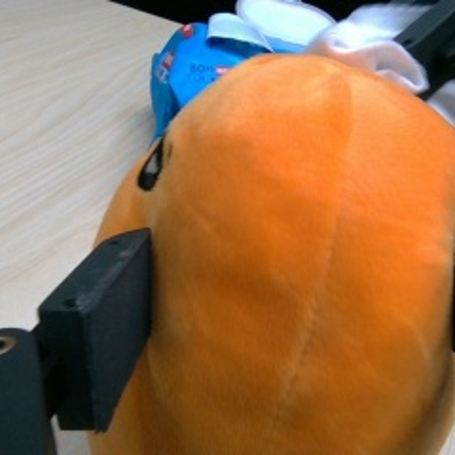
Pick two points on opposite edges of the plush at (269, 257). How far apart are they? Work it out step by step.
Real span ≈ 5.7 cm
Opposite edges: (151, 252), (452, 266)
Span in pixels = √((452 - 151)² + (266 - 252)²) = 301 px
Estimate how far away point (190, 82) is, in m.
0.223
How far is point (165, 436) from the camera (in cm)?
7.4
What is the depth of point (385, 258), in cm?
6.8
